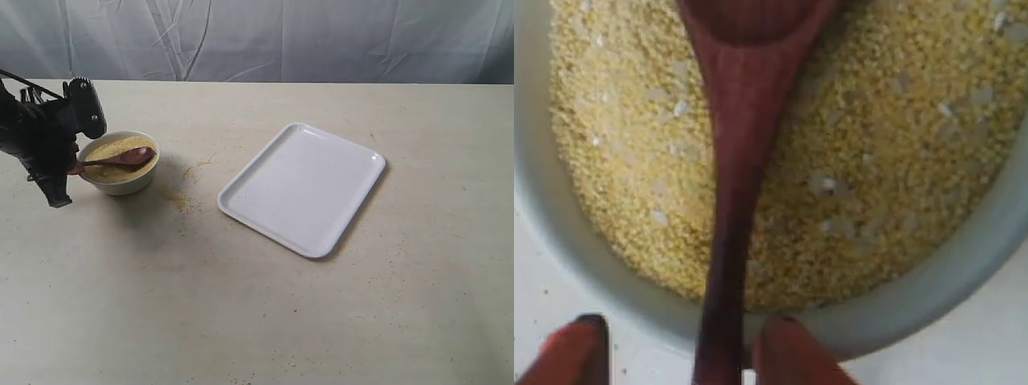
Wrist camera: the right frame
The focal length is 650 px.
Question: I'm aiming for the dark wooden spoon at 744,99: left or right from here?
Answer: right

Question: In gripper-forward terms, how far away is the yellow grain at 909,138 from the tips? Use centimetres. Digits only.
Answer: 1.5

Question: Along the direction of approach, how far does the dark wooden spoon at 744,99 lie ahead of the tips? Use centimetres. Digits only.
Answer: 2.4

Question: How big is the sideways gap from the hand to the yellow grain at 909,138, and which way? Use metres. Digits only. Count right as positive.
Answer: 0.040

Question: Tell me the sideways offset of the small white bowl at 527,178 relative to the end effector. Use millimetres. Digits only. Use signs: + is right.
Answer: -39

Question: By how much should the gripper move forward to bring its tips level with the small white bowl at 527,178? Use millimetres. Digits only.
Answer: 46

